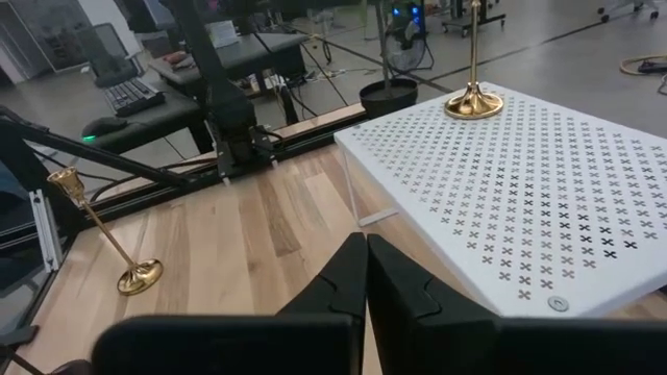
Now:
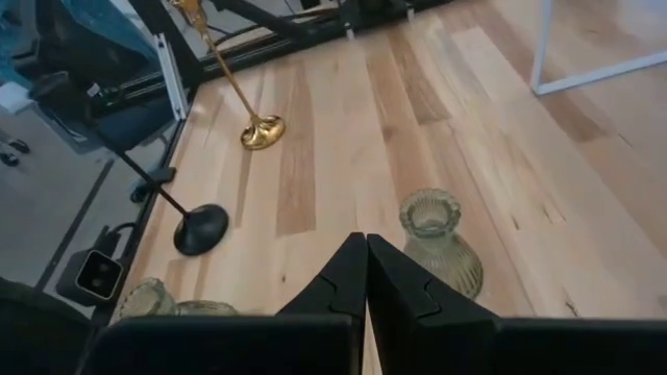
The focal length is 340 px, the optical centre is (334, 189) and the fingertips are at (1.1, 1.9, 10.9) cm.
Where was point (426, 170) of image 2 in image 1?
[281, 298]
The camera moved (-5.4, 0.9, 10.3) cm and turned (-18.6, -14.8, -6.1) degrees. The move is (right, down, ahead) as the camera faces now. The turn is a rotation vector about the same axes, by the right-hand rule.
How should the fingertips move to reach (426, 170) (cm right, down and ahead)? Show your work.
Match in image 1: (281, 298)
Lens distortion: small
With the camera's turn undone = (281, 298) rotated by (18.6, 14.8, 6.1) degrees = (365, 182)
Disparity in x = 365 − 426 = -61 px
Pixels from centre = 365 − 334 = 31 px
Depth = (focal length × move right − pixels from centre × move ahead) / disparity = (340 × (-5.4) − 31 × 10.3) / (-61) = (-1836 − 319.3) / (-61) = -2155.3 / (-61) = 35.3 cm
Right of the camera = (x − centre x) × depth / focal length = (426 − 334) × 35.3 / 340 = 9.6 cm
Down from the camera = (y − centre y) × depth / focal length = (170 − 189) × 35.3 / 340 = -2.0 cm
Offset = (right, down, depth) − fingertips = (9.6, -2.0, 35.3) − (1.1, 1.9, 10.9) = (8.5, -3.9, 24.4) cm
Would closing now pinch that exact spot? no
